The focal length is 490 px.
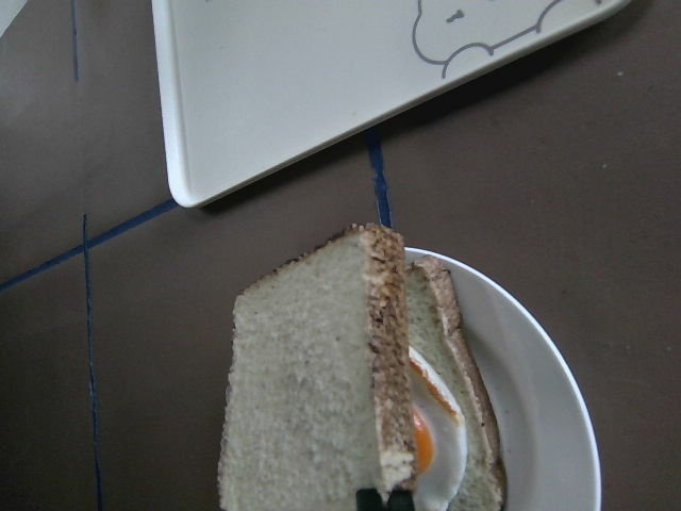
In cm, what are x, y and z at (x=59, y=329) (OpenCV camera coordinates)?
(-34.5, 9.2, 60.0)

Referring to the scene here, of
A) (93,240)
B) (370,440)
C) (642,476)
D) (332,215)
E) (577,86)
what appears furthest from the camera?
(93,240)

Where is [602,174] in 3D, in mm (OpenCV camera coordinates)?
(124, -38, 234)

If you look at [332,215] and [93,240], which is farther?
[93,240]

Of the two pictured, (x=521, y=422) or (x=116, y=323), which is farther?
(x=116, y=323)

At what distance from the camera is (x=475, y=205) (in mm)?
273

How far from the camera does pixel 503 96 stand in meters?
0.267

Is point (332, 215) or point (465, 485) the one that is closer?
point (465, 485)

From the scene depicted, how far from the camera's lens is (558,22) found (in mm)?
250

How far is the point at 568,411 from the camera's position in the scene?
0.209 meters

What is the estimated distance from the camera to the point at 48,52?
0.683 metres

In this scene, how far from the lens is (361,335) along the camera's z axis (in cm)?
14.5

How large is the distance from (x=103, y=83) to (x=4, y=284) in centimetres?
36.9

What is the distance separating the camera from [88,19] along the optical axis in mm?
608

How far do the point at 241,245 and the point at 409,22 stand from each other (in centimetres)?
20.5

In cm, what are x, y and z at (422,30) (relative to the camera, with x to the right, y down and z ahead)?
(5.0, -13.7, 30.0)

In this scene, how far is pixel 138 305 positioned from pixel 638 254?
429 mm

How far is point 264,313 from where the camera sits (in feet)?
0.611

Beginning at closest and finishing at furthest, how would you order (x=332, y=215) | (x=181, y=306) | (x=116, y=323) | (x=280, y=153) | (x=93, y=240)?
(x=332, y=215), (x=280, y=153), (x=181, y=306), (x=116, y=323), (x=93, y=240)

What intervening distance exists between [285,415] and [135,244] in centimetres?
38.8

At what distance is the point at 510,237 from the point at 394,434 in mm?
156

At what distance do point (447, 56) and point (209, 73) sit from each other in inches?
9.25

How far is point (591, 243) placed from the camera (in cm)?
23.5
